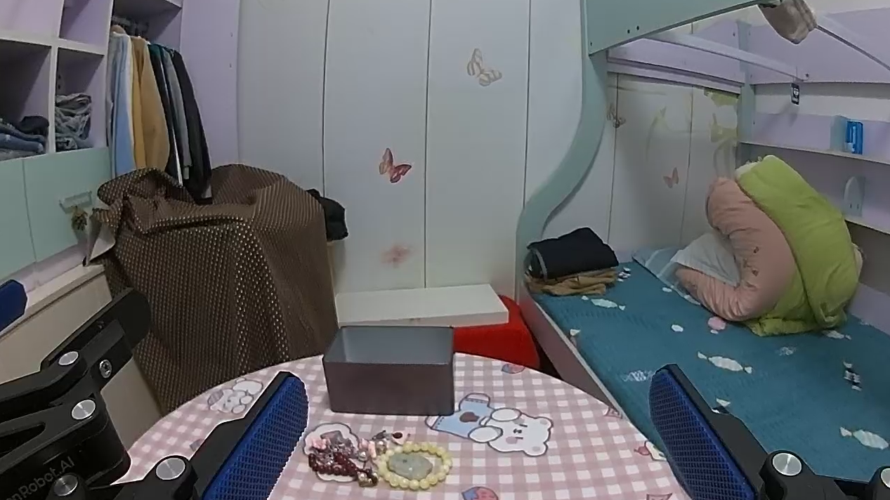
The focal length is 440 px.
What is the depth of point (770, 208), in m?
1.26
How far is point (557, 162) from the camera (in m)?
1.78
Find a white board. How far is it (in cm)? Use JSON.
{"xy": [479, 0], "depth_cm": 154.1}
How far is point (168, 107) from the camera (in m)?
1.11
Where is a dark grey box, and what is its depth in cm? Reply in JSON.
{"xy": [377, 367], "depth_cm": 44.8}
